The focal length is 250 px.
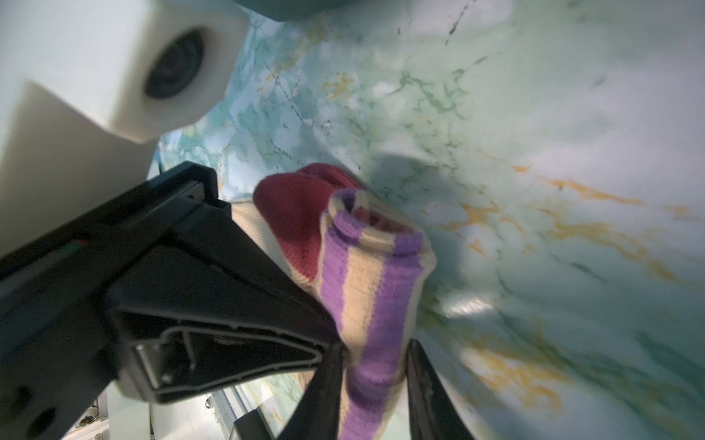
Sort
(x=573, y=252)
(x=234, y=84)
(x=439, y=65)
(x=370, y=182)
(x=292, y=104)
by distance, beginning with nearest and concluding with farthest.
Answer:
1. (x=573, y=252)
2. (x=439, y=65)
3. (x=370, y=182)
4. (x=292, y=104)
5. (x=234, y=84)

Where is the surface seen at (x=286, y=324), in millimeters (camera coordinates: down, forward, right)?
(37, 88, -30)

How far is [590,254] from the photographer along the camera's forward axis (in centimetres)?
6.6

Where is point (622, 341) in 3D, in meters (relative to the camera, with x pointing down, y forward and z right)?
(0.031, 0.063, 0.064)

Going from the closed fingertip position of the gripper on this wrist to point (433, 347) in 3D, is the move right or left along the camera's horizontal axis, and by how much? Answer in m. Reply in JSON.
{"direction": "right", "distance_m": 0.026}

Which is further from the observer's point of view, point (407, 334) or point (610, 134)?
point (407, 334)

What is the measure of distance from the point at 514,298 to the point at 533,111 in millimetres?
54

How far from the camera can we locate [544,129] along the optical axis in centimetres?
7.1

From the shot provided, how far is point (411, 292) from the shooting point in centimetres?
7.7

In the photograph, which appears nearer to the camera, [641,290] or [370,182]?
[641,290]

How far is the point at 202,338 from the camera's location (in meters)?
0.097

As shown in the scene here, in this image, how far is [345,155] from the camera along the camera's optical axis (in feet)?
0.403

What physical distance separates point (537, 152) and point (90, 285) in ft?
0.417

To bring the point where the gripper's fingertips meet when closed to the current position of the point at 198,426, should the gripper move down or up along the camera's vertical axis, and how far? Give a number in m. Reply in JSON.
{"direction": "down", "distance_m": 0.220}

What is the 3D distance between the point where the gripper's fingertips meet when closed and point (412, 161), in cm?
7.3

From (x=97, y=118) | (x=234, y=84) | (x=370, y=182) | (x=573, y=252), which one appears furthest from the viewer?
(x=234, y=84)

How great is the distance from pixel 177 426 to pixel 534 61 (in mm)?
644

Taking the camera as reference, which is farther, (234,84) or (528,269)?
(234,84)

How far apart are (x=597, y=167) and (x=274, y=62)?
0.176 meters

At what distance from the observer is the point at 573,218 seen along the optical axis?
68 millimetres

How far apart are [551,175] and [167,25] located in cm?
9.2

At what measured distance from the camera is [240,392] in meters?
0.238

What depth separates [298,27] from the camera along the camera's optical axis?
141mm

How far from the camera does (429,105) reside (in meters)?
0.093

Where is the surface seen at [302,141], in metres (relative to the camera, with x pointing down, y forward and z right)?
(-0.040, 0.145, -0.041)

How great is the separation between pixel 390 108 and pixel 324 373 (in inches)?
3.69

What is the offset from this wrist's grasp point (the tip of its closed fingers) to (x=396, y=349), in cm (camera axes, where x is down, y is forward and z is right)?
(-0.8, -1.2, 0.9)
